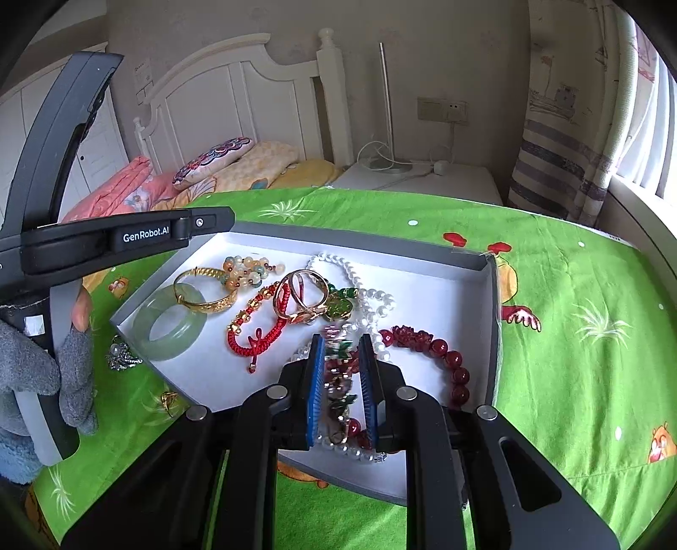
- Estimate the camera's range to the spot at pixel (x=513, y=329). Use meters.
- It's about 0.15 m away.
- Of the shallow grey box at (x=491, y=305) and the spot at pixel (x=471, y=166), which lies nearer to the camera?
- The shallow grey box at (x=491, y=305) sits closer.
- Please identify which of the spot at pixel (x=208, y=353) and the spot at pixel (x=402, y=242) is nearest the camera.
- The spot at pixel (x=208, y=353) is nearer the lens.
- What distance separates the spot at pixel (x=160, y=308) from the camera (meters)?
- Approximately 0.20 m.
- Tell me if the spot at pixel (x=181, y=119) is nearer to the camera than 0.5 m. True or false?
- false
